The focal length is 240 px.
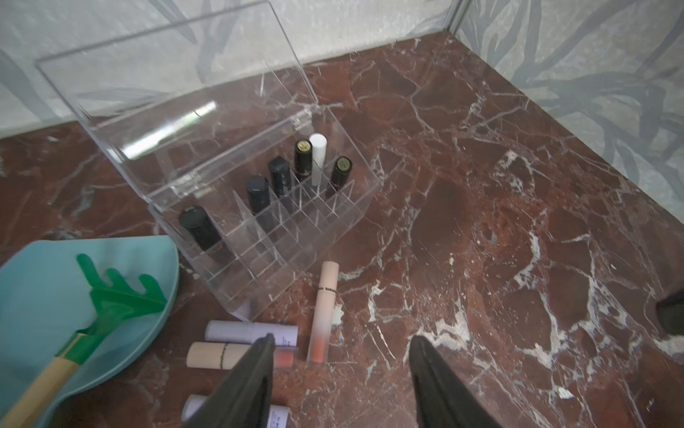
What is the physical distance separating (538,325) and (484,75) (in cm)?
47.4

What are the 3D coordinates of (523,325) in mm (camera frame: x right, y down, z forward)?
(211, 122, 275)

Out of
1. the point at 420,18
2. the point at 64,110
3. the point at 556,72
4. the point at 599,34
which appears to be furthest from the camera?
the point at 420,18

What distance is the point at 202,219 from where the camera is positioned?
0.648 ft

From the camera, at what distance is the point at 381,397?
22.3 centimetres

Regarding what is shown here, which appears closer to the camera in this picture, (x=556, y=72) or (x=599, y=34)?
(x=599, y=34)

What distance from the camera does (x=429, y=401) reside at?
2.96 inches

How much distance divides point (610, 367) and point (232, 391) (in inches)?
16.01

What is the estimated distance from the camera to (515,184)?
0.380m

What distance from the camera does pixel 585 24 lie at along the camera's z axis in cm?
45.0

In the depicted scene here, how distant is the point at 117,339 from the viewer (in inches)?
8.25

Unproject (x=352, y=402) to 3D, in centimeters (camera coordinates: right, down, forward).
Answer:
(1.1, 16.1, 21.8)

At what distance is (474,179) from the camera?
1.216 feet

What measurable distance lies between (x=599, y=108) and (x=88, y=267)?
0.819 m

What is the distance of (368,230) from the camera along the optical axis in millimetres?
302

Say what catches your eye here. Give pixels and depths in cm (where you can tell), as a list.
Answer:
- teal scoop (33,289)
- green rake (118,296): 21.4 cm

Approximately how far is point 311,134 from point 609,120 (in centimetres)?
60.9

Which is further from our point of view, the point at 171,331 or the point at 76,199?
the point at 76,199
